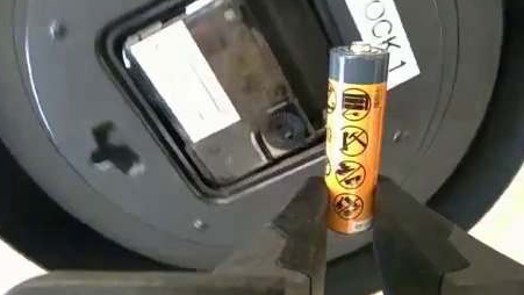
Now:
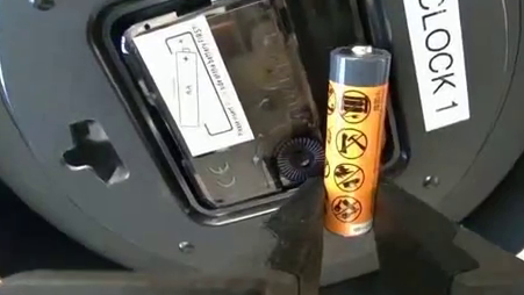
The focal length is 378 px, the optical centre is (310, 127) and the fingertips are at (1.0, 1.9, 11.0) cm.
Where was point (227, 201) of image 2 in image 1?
[228, 178]
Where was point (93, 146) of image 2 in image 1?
[111, 142]
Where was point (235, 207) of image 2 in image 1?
[236, 184]
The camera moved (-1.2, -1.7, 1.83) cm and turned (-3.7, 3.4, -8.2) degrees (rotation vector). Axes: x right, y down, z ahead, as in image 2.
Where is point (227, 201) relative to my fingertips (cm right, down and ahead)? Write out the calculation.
In image 1: (228, 178)
Lens distortion: small
Corrected for the turn = (228, 178) rotated by (3.7, -3.4, 8.2) degrees = (200, 140)
Disparity in y = 140 - 201 = -61 px
Pixels from centre = 140 - 127 = 13 px
Depth = (focal length × move down - pixels from centre × move ahead) / disparity = (378 × (-1.7) - 13 × 1.83) / (-61) = (-642.6 - 23.79) / (-61) = -666.39 / (-61) = 10.9 cm
Right of the camera = (x - centre x) × depth / focal length = (227 - 310) × 10.9 / 378 = -2.4 cm
Down from the camera = (y - centre y) × depth / focal length = (201 - 127) × 10.9 / 378 = 2.1 cm
Offset = (right, down, depth) - fingertips = (-2.4, 2.1, 10.9) - (1.0, 1.9, 11.0) = (-3.4, 0.2, -0.1) cm
Is that point where the fingertips would close? maybe
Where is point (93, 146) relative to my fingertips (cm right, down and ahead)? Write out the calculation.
In image 1: (111, 142)
Lens distortion: small
Corrected for the turn = (111, 142) rotated by (3.7, -3.4, 8.2) degrees = (83, 87)
Disparity in y = 87 - 146 = -59 px
Pixels from centre = 87 - 127 = -40 px
Depth = (focal length × move down - pixels from centre × move ahead) / disparity = (378 × (-1.7) - (-40) × 1.83) / (-59) = (-642.6 - (-73.2)) / (-59) = -569.4 / (-59) = 9.7 cm
Right of the camera = (x - centre x) × depth / focal length = (93 - 310) × 9.7 / 378 = -5.6 cm
Down from the camera = (y - centre y) × depth / focal length = (146 - 127) × 9.7 / 378 = 0.5 cm
Offset = (right, down, depth) - fingertips = (-5.6, 0.5, 9.7) - (1.0, 1.9, 11.0) = (-6.6, -1.4, -1.3) cm
Is that point where the fingertips would close? no
